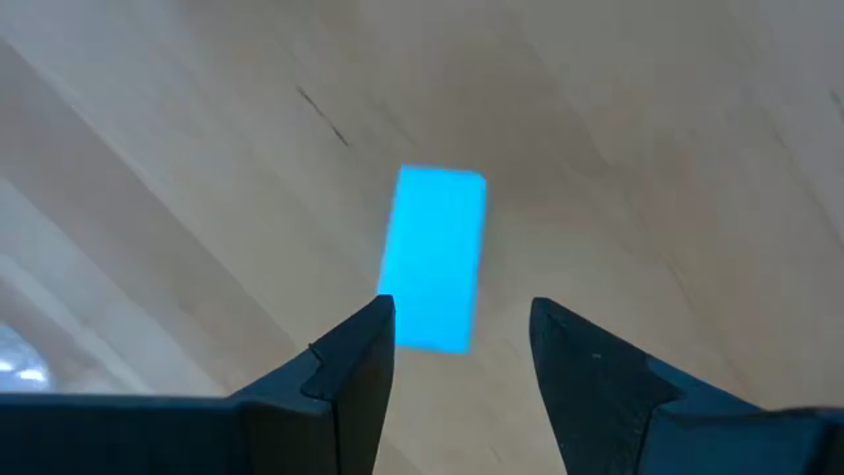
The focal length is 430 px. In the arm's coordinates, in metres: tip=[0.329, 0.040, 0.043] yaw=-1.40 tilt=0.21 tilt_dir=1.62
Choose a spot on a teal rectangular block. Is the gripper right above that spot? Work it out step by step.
Teal rectangular block: at (433, 257)
Going straight down, the gripper lands at: (474, 283)
Gap right in the picture ≈ -0.013 m
Gap up in the picture ≈ 0.006 m
Picture right, in the arm's axes = (cos(yaw), sin(yaw)) = (cos(-1.40), sin(-1.40)) = (0.170, -0.985)
Picture up, in the arm's axes = (-sin(yaw), cos(yaw)) = (0.985, 0.170)
Move = gap right * picture right + gap up * picture up = -0.013 * (0.170, -0.985) + 0.006 * (0.985, 0.170) = (0.004, 0.014) m
New position = tip + move = (0.329, 0.040) + (0.004, 0.014) = (0.333, 0.054) m
Length of the move = sqrt(0.004^2 + 0.014^2) = 0.015 m
Lined up (within 0.02 m)? 0.015 < 0.02, so yes
